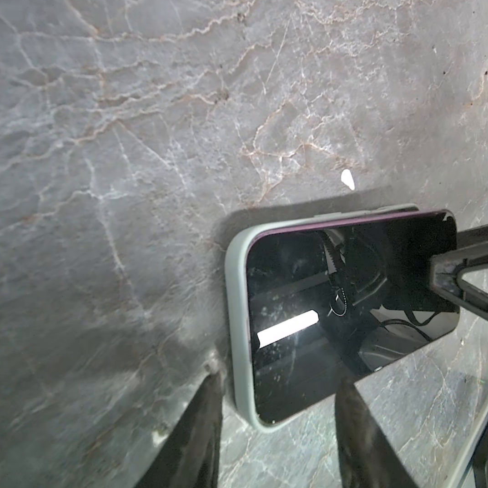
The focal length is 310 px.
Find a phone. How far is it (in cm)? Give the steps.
Pixel: (338, 309)
Endpoints: (333, 216), (354, 379)
Size in pixels = √((354 − 333)² + (379 − 216)²) = 164 px
Actual size ≈ 6.9 cm
Depth = focal length × actual size / size in pixels = 310 × 6.9 / 164 = 13.0 cm
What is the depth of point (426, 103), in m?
0.238
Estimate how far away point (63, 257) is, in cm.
8.6
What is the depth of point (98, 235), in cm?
9.1
